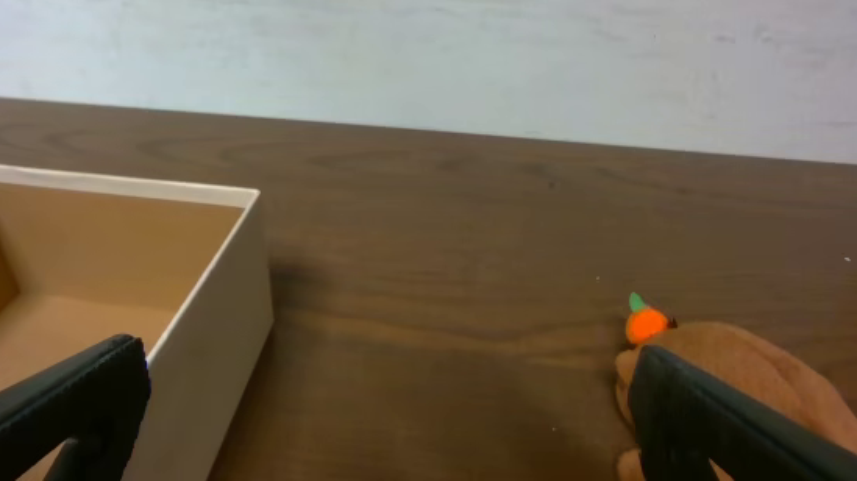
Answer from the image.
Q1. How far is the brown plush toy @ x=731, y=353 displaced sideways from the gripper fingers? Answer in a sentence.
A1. Measured left/right from the fingertips, the brown plush toy @ x=731, y=353 sits 16.6 centimetres to the right.

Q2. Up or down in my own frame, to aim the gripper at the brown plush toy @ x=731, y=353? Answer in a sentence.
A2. To aim directly at the brown plush toy @ x=731, y=353, the end effector must shift, in its own frame, down.

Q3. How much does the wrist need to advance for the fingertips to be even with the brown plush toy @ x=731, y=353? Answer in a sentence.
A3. The approach depth from the fingertips to the brown plush toy @ x=731, y=353 is about 11.6 centimetres.

